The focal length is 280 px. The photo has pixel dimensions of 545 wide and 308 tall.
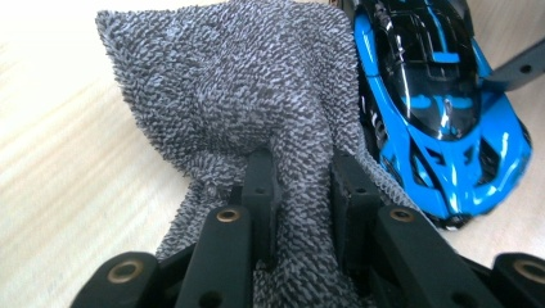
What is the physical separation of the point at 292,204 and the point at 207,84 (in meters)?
0.05

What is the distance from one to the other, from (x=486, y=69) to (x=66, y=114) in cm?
19.7

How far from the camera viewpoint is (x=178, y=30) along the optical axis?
0.09 m

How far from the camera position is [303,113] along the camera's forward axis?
82 millimetres

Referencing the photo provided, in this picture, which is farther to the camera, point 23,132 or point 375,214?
point 23,132

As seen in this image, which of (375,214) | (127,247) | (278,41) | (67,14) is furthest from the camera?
(67,14)

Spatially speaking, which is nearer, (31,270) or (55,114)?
(31,270)

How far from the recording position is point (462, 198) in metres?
0.11

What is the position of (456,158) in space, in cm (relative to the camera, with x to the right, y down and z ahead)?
(7.3, 0.2, 11.0)

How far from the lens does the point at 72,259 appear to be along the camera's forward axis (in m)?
0.11

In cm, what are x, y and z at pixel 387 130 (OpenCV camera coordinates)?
(4.7, -1.0, 11.5)

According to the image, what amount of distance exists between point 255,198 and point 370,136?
0.07 m

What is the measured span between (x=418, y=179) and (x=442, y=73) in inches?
1.88

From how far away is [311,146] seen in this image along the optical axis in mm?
83

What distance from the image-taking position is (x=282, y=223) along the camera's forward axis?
0.260ft

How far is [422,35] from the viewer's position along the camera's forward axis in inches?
4.82

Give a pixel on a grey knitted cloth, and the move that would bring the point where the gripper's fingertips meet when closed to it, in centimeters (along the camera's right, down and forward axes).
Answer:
(257, 102), offset (-1.4, -2.3, -3.1)

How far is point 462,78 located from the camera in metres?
0.12
